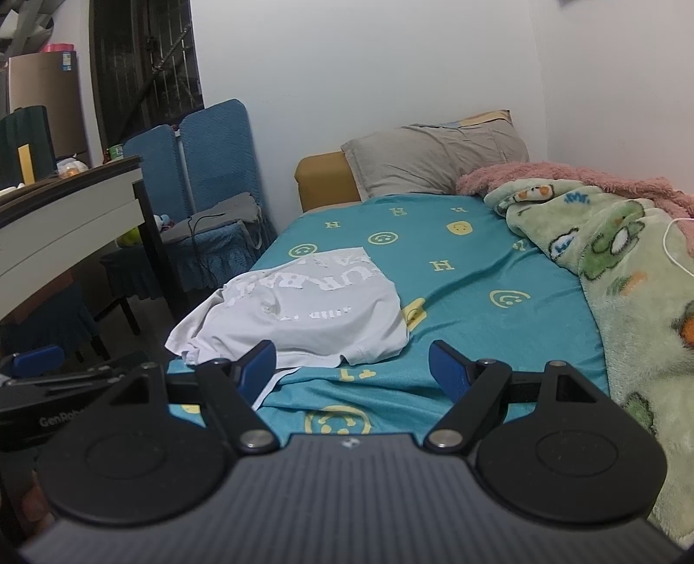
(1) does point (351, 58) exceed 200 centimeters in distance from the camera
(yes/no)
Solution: No.
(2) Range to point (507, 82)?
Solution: Roughly 108.3 centimeters.
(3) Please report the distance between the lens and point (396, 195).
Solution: Roughly 104.0 centimeters.
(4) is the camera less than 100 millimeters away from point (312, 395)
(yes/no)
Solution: No.
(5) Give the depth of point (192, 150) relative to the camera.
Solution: Roughly 133.5 centimeters.
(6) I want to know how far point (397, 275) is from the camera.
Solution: Roughly 61.8 centimeters.
